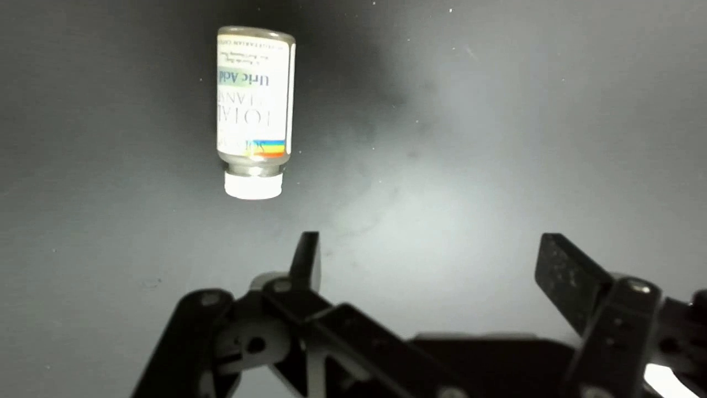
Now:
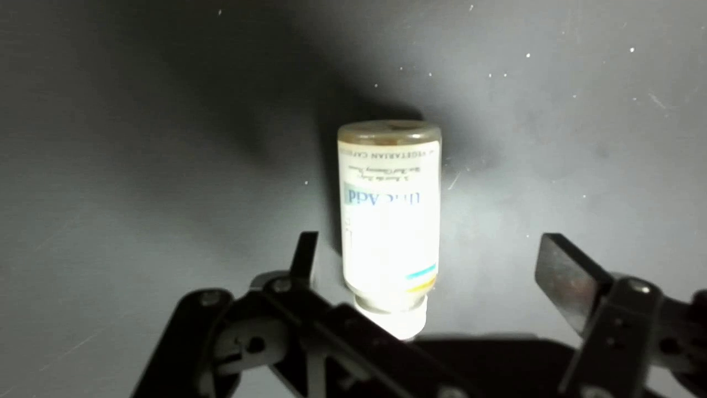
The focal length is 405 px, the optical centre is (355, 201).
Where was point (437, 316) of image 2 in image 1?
[303, 208]
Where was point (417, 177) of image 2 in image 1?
[266, 63]
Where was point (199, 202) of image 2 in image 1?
[114, 85]
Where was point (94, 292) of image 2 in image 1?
[20, 150]
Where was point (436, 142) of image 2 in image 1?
[286, 43]
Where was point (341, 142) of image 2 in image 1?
[218, 36]
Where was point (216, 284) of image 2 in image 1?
[123, 157]
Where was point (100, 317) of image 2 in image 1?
[23, 173]
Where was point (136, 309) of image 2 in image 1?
[54, 170]
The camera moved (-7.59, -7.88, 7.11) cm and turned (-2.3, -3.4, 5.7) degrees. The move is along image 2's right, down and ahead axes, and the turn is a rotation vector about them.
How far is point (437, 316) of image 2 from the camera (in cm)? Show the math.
In image 1: (303, 208)
Lens distortion: small
Corrected for the turn = (303, 208) rotated by (2.3, 3.4, -5.7) degrees = (327, 196)
Disparity in y = 196 - 316 = -120 px
Pixels from centre = 196 - 201 = -5 px
Depth = (focal length * move down - pixels from centre * move ahead) / disparity = (405 * (-7.88) - (-5) * 7.11) / (-120) = (-3191.4 - (-35.55)) / (-120) = -3155.85 / (-120) = 26.3 cm
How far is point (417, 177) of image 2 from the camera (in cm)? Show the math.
In image 1: (266, 63)
Lens distortion: small
Corrected for the turn = (266, 63) rotated by (2.3, 3.4, -5.7) degrees = (276, 55)
Disparity in x = 276 - 417 = -141 px
Pixels from centre = 276 - 355 = -79 px
Depth = (focal length * move right - pixels from centre * move ahead) / disparity = (405 * (-7.59) - (-79) * 7.11) / (-141) = (-3073.95 - (-561.69)) / (-141) = -2512.26 / (-141) = 17.8 cm
